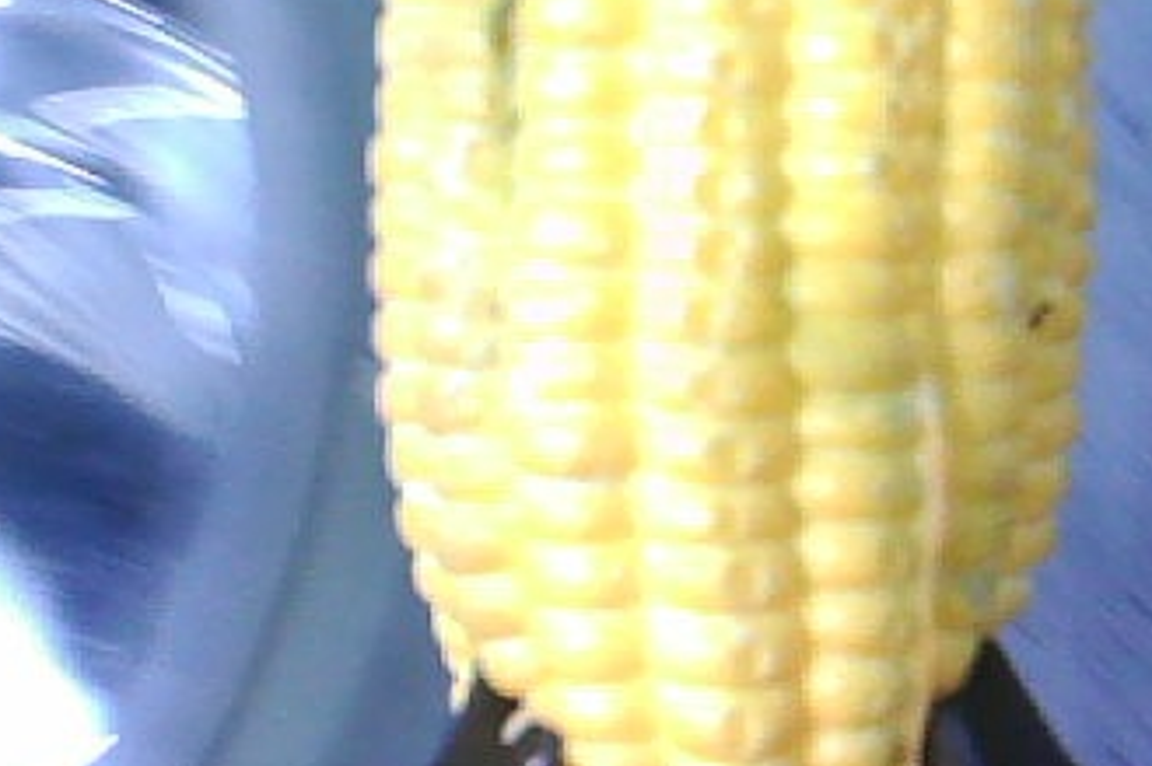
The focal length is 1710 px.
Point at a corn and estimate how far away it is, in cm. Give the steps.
Location: (737, 117)
Edge pixels: (379, 341), (1076, 341)
Apparent size = 1076 − 379 = 697 px
True size ≈ 4.0 cm
Distance = focal length × true size ÷ apparent size = 1710 × 4.0 ÷ 697 = 9.8 cm
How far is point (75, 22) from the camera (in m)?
0.312
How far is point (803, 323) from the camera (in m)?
0.090
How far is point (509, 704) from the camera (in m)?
0.096
